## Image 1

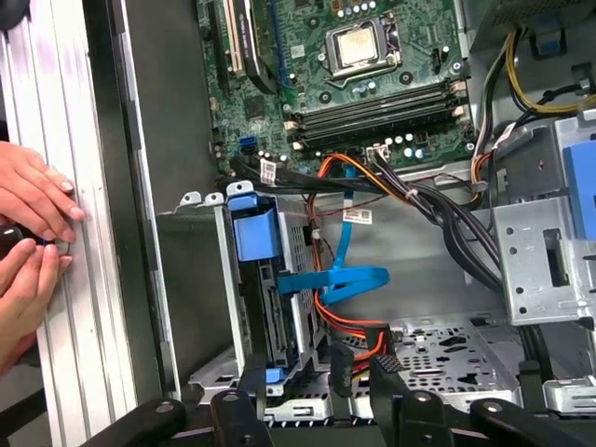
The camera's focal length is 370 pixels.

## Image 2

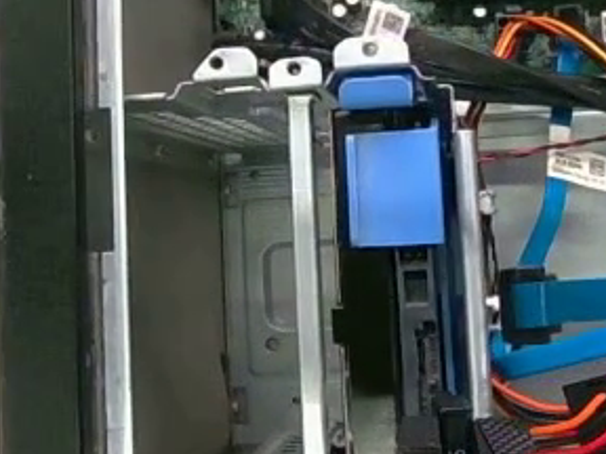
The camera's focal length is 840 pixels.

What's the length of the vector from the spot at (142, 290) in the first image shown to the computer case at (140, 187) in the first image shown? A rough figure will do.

6 cm

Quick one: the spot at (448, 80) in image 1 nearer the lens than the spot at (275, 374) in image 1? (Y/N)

N

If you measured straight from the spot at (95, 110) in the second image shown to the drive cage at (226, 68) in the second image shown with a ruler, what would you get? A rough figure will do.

3 cm

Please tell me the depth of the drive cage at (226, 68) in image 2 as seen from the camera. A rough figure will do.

19 cm

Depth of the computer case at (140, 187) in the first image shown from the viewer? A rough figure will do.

23 cm

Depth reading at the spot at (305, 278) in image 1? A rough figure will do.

19 cm

